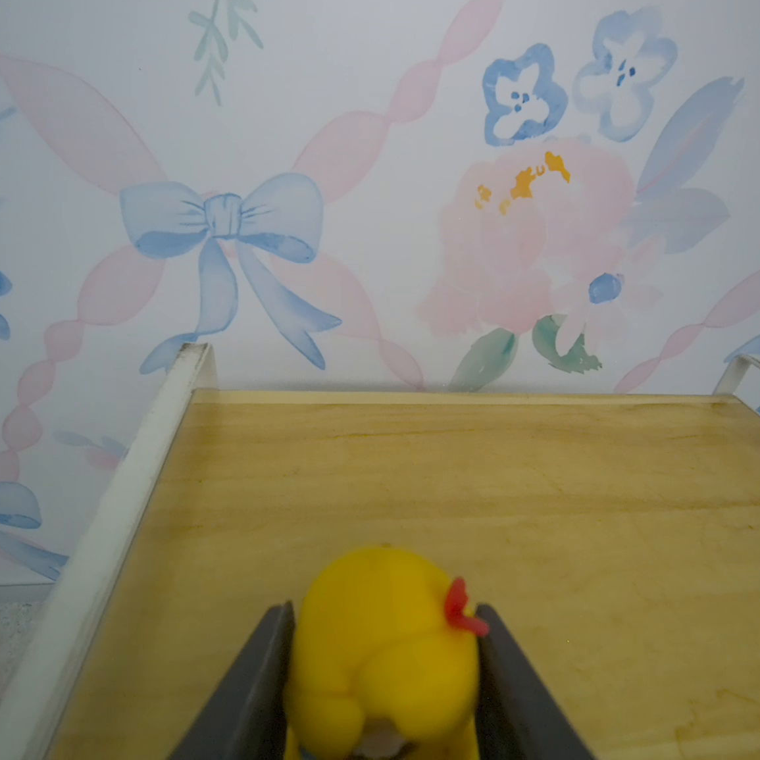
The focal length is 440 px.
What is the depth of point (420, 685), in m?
0.07
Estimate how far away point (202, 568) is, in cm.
14.0
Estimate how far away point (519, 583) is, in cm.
14.3
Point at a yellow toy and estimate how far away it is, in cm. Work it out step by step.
Location: (383, 659)
Opposite edges: (291, 653), (478, 653)
Size in the image = 478 - 291 = 187 px
Physical size ≈ 3.3 cm
Depth = focal length × physical size / size in the image = 440 × 3.3 / 187 = 7.8 cm
